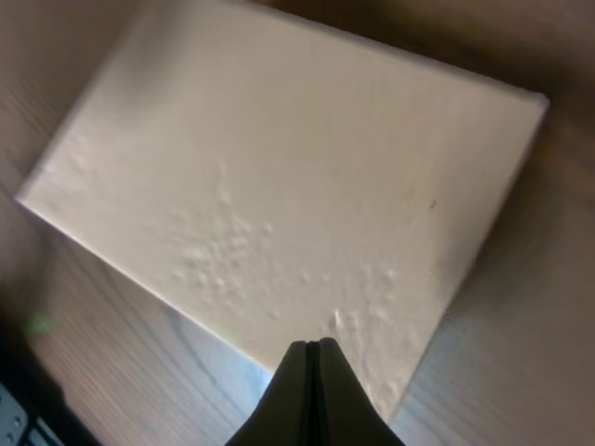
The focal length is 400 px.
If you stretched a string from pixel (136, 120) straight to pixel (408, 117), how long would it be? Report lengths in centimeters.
13.6
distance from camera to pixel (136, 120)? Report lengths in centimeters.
20.8
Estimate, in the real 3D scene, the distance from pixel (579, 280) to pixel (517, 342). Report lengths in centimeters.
5.0
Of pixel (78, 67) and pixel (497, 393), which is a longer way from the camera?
pixel (78, 67)
